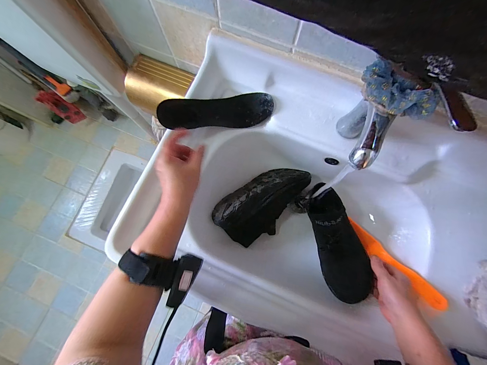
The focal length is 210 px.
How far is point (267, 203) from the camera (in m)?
0.425
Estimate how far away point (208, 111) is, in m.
0.398
